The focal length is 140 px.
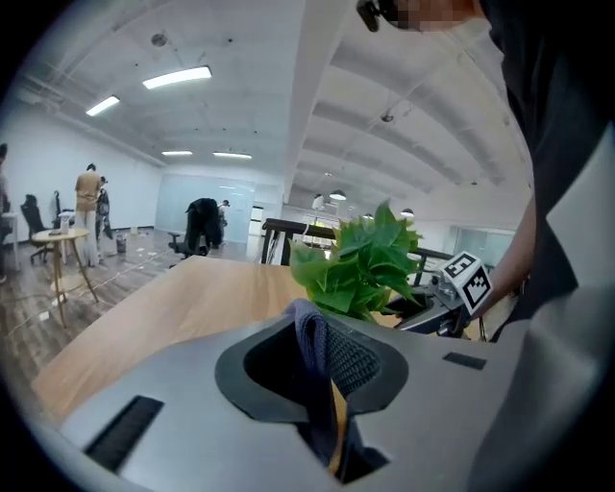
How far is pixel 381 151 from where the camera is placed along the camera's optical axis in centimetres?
349.6

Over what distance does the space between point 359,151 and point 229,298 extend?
4877mm

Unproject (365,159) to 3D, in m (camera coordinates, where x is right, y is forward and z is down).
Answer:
(1.910, 4.148, -2.801)

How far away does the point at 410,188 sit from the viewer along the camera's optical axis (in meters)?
4.977

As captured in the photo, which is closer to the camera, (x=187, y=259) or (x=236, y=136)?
(x=187, y=259)

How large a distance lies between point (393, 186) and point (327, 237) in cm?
583.9

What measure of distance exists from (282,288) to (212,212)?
176.3 cm

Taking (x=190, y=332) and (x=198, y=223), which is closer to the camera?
(x=190, y=332)

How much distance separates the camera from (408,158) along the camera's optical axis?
3.392 metres

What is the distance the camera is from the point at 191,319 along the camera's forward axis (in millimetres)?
269

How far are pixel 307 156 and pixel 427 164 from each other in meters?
3.746

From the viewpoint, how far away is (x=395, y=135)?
275.8 cm

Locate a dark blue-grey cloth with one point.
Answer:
(321,358)

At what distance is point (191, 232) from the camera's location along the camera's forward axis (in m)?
1.605

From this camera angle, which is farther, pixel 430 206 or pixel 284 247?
pixel 430 206

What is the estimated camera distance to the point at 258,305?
15.68 inches

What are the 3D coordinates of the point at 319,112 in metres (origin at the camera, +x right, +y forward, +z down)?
(0.275, 2.521, -2.916)

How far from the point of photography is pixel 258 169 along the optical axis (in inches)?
182.83
